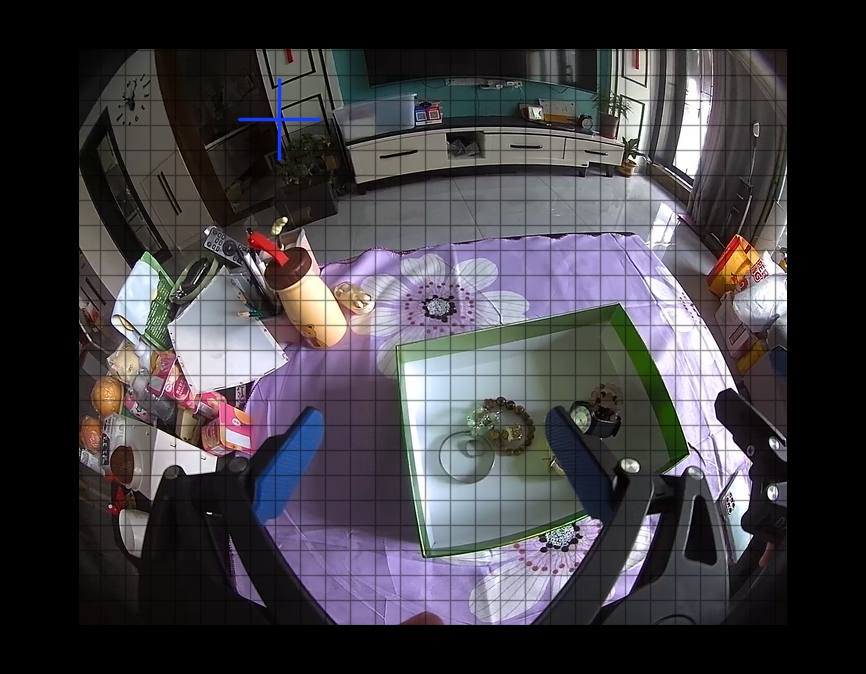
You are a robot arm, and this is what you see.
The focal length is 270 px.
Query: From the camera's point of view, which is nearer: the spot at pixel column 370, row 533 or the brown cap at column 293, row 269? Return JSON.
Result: {"estimate": "spot at pixel column 370, row 533"}
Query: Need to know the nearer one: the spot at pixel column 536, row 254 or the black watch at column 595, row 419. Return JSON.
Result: {"estimate": "black watch at column 595, row 419"}
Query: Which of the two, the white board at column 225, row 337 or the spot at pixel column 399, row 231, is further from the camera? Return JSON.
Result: {"estimate": "spot at pixel column 399, row 231"}
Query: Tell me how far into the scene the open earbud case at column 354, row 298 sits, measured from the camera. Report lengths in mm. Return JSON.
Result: {"estimate_mm": 406}
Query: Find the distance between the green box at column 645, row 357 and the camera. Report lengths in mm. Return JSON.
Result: {"estimate_mm": 239}
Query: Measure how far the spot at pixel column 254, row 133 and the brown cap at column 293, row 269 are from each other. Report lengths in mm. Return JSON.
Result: {"estimate_mm": 3703}
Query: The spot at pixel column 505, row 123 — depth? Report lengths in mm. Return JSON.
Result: {"estimate_mm": 1345}
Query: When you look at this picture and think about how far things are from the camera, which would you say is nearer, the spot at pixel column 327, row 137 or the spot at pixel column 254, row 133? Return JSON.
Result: {"estimate": "spot at pixel column 327, row 137"}
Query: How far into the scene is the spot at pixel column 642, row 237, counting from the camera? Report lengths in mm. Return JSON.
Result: {"estimate_mm": 1193}
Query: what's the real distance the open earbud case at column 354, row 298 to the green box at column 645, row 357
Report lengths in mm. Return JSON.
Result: {"estimate_mm": 407}
